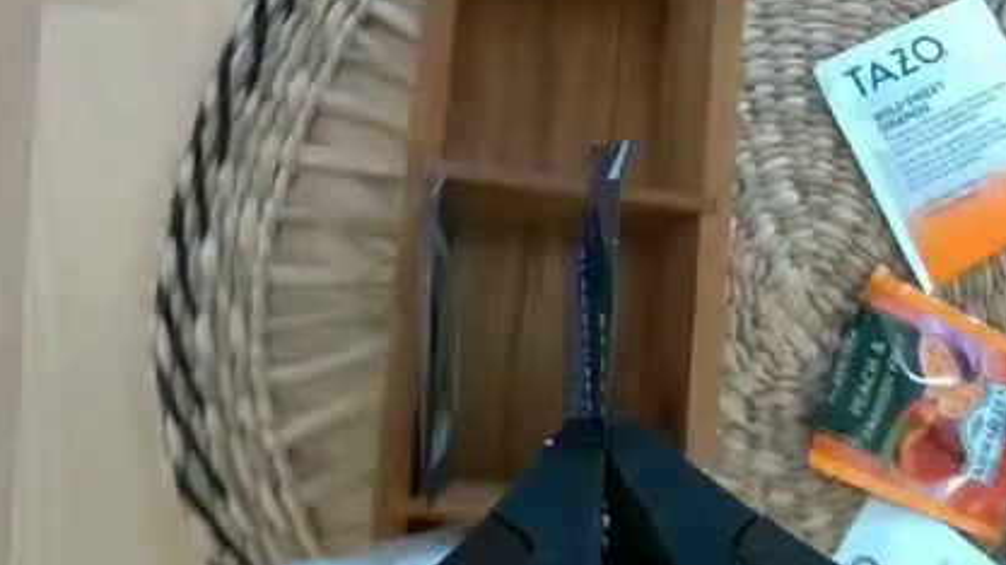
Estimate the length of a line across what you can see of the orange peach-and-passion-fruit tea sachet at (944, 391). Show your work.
Physical size ≈ 6.5 cm
Opposite edges: (898, 504), (975, 319)
Apparent size = √((975 - 898)² + (504 - 319)²) = 200 px
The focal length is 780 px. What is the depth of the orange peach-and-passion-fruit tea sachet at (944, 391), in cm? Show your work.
Distance = focal length × physical size / apparent size = 780 × 6.5 / 200 = 25.4 cm
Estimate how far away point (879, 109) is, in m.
0.25
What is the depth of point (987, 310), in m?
0.26
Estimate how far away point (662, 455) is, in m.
0.09
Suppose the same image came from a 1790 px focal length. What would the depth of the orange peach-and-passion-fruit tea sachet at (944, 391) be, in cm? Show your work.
Distance = focal length × physical size / apparent size = 1790 × 6.5 / 200 = 58.2 cm
